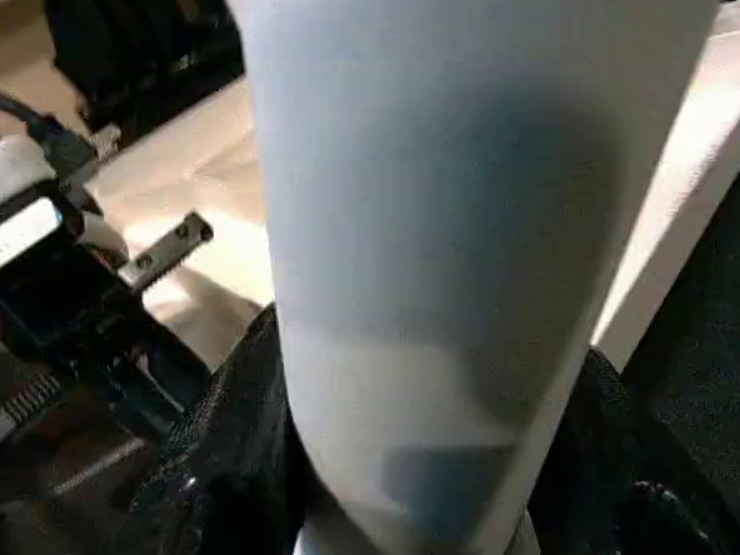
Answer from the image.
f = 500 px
At what distance from the camera does the tube at column 444, row 231 appear?
0.048 meters
is point column 211, row 460 closer than 0.03 meters to the camera
Answer yes or no.
No
Which sits in front relative to the camera, point column 313, row 486 or point column 298, row 188?
Point column 298, row 188
I'd like to know the distance between the tube at column 444, row 231 and point column 313, row 486.
0.047 meters
